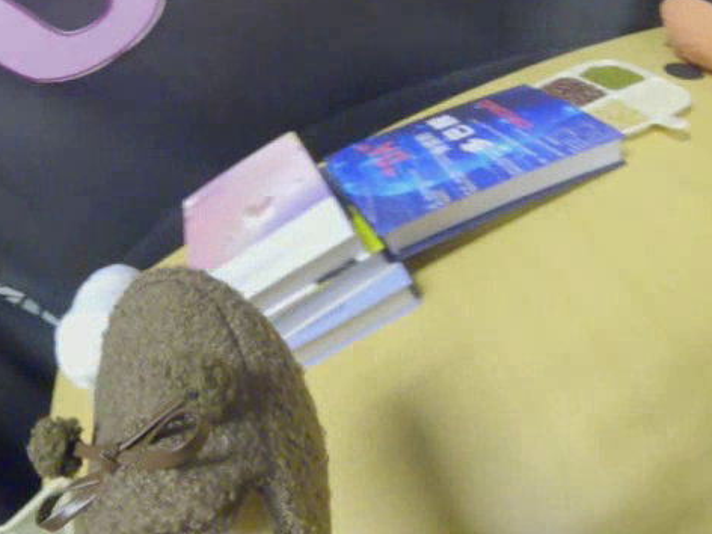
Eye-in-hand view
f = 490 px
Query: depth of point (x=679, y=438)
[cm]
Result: 27.0 cm
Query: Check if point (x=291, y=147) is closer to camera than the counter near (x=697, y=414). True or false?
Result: false
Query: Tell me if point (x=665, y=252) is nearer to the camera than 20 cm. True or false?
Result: false
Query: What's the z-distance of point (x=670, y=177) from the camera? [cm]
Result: 43.5 cm
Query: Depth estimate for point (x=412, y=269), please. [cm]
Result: 49.0 cm
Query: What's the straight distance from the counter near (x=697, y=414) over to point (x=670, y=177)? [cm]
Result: 28.8 cm
